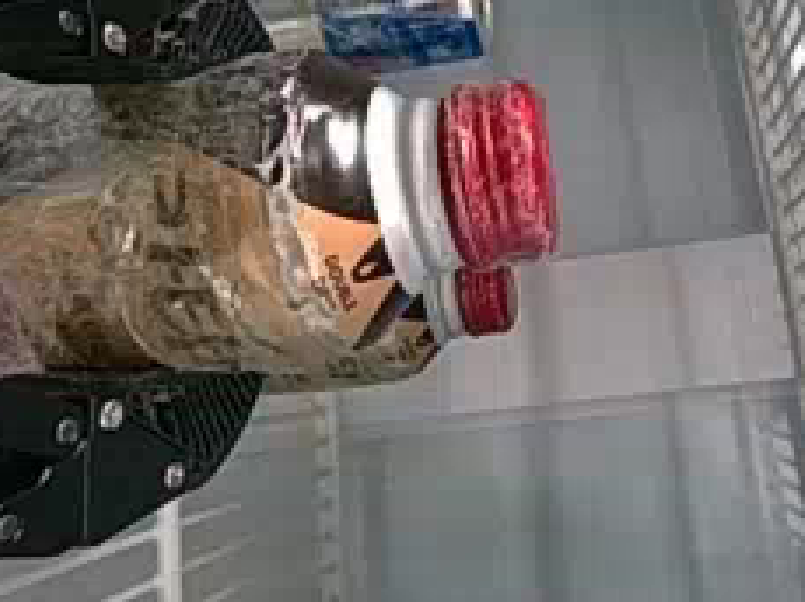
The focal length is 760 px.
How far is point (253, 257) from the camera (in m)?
0.116
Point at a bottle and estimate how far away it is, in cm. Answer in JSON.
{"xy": [211, 222], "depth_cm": 11.9}
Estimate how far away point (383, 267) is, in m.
0.117
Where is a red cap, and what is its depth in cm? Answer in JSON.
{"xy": [498, 190], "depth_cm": 11.9}
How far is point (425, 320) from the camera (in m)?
0.297
